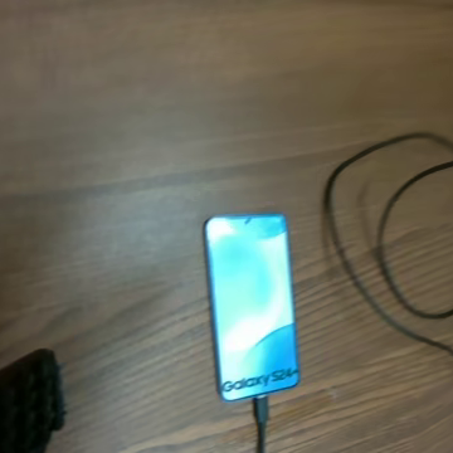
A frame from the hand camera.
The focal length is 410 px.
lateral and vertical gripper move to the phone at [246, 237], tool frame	left by 0.9 centimetres / down by 9.4 centimetres
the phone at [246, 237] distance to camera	36.0 centimetres
